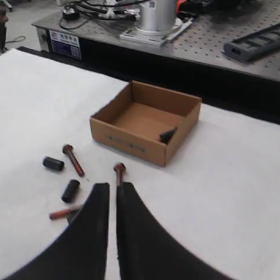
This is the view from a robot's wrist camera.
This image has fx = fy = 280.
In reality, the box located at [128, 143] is 155mm wide.
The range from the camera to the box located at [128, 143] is 470mm.
